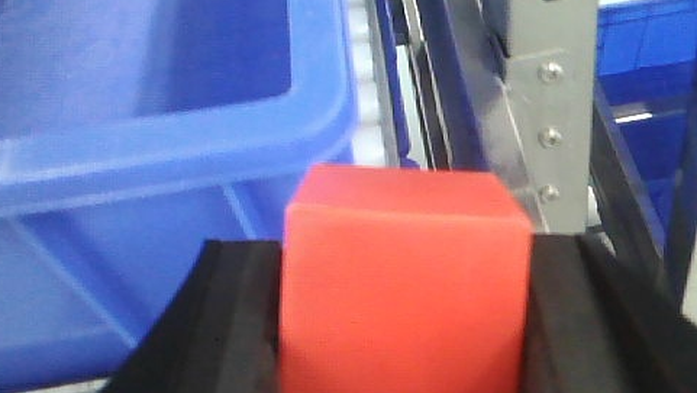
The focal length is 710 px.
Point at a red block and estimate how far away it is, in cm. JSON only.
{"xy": [405, 274], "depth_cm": 9.5}
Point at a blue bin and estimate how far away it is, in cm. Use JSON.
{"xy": [144, 71], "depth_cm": 47.6}
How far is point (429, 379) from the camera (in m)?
0.097
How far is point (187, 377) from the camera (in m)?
0.079
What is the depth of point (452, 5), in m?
0.468
